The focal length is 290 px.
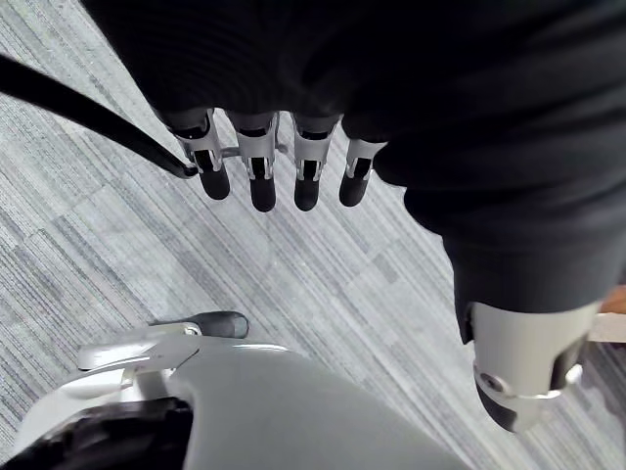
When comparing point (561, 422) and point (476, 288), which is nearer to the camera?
point (476, 288)

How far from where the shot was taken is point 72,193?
0.514 metres

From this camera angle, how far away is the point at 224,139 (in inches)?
22.93

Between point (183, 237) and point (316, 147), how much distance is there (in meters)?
0.473

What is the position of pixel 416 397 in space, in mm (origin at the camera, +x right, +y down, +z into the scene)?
(199, 318, 617)

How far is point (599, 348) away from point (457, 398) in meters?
0.418

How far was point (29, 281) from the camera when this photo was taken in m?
0.490

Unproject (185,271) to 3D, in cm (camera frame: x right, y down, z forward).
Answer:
(-24.7, 5.0, 54.1)

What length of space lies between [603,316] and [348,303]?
597 mm

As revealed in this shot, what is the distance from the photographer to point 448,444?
2.046ft

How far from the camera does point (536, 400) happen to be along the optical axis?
0.082m

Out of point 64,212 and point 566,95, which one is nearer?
point 566,95

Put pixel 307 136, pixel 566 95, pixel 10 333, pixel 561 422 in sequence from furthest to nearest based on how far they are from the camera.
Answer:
pixel 561 422 → pixel 10 333 → pixel 307 136 → pixel 566 95

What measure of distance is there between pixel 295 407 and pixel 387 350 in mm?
591

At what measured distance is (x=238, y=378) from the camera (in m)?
0.080

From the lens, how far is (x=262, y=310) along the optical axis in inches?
22.23

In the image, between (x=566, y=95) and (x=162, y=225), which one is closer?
(x=566, y=95)

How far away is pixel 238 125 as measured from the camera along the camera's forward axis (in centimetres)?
12.5

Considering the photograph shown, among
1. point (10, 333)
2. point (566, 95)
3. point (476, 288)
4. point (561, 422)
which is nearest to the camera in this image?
point (566, 95)

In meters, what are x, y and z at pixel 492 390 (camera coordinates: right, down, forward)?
(0.051, 0.043, 0.088)

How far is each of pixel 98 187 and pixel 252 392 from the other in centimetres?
60.2

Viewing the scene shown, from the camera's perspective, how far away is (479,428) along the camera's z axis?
2.108 ft

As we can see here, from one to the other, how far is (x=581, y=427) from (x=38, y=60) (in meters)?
1.375
